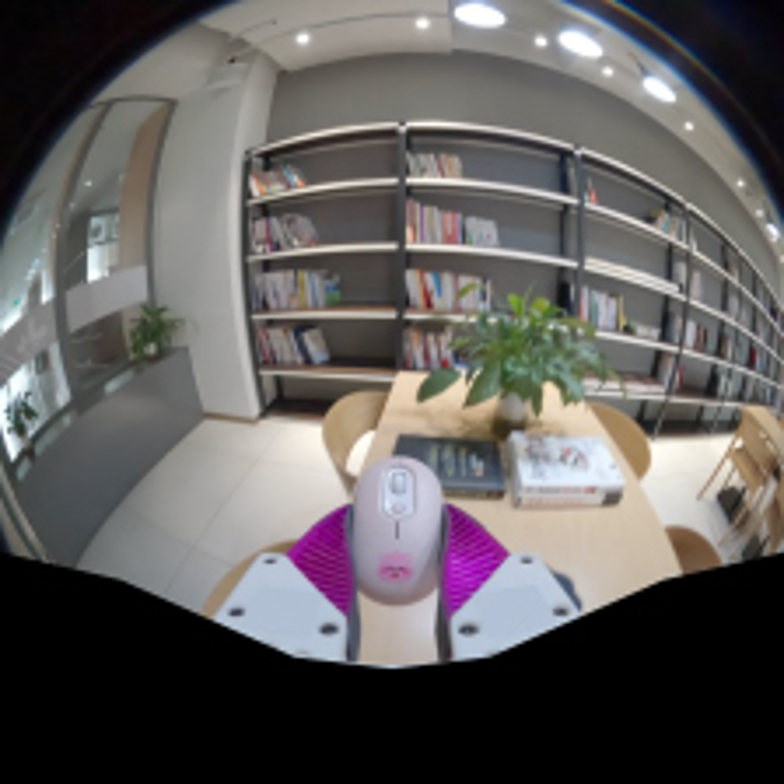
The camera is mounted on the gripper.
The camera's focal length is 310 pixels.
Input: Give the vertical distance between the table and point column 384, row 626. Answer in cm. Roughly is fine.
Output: 0
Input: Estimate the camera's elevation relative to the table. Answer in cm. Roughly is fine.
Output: 45
